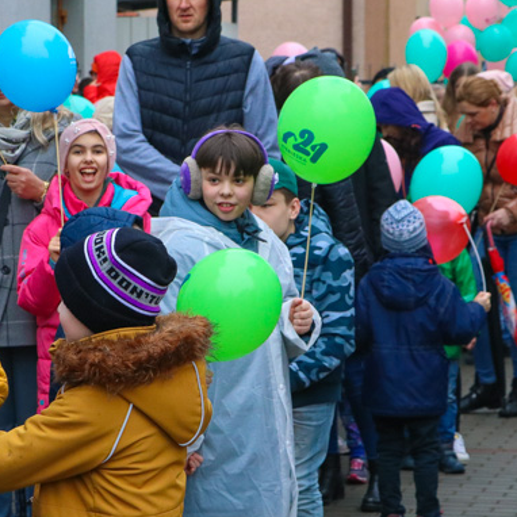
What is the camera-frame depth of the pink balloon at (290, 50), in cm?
1170.3
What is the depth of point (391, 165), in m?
8.195
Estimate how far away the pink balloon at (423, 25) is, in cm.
1489.8
